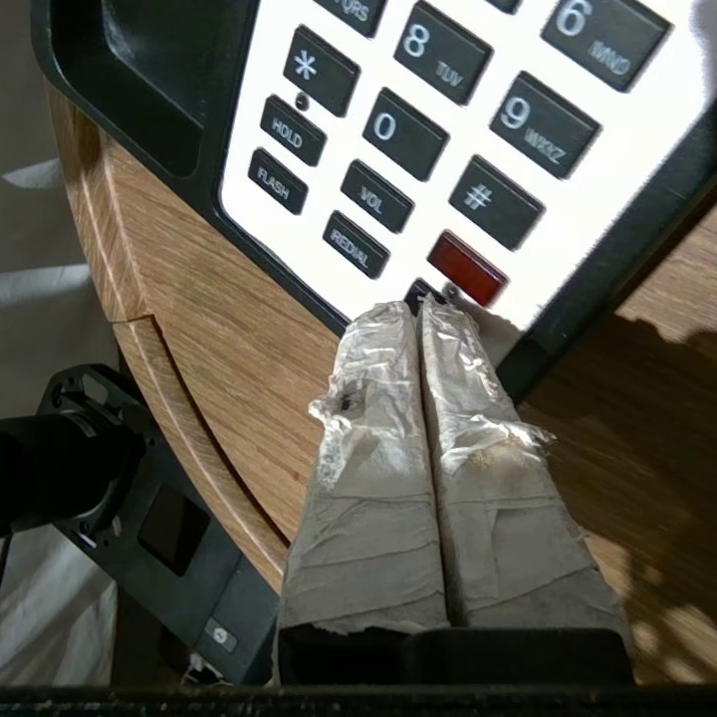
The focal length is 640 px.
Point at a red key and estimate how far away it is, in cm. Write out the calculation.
Location: (467, 269)
Edge pixels: (435, 245), (497, 295)
Span in the image = √((497 − 435)² + (295 − 245)²) = 80 px
Actual span ≈ 1.5 cm
Distance = focal length × actual span ÷ span in the image = 640 × 1.5 ÷ 80 = 12.0 cm
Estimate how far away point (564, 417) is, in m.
0.153
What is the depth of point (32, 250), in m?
0.573
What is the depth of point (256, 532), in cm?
22.6
